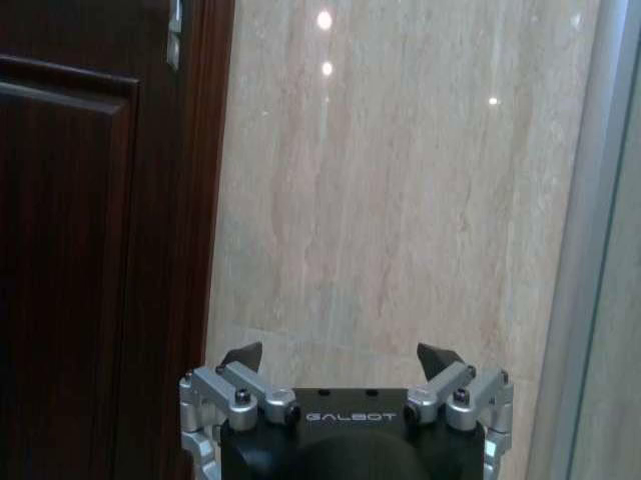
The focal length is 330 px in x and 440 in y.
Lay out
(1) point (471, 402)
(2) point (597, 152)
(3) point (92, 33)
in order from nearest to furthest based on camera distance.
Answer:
(1) point (471, 402), (2) point (597, 152), (3) point (92, 33)

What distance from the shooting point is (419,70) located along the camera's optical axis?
0.452 metres

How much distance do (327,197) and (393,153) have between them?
0.344 feet

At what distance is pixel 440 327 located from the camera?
1.561 feet

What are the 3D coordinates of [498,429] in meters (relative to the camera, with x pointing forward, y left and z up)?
(0.168, -0.090, -0.072)

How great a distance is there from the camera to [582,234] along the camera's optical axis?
43.1 centimetres

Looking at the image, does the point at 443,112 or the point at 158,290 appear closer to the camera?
the point at 443,112

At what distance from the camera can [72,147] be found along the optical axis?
0.558m

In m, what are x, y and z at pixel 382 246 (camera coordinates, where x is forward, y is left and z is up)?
(0.470, -0.082, -0.002)

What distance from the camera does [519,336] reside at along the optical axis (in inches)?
18.61

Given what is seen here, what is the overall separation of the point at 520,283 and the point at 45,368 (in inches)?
32.44

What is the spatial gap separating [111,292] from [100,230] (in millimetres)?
85

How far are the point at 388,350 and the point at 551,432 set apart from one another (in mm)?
235

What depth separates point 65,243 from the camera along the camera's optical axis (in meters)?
0.572

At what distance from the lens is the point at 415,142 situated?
460 mm

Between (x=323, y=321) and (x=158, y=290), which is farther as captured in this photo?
(x=158, y=290)

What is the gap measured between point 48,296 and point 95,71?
0.315 metres

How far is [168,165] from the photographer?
1.841ft

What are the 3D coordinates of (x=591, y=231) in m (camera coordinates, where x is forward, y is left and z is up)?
(0.424, -0.349, 0.013)

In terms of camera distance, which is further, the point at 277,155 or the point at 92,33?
the point at 92,33

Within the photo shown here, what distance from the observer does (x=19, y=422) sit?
610mm

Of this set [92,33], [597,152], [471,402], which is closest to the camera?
[471,402]

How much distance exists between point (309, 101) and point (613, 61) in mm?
400
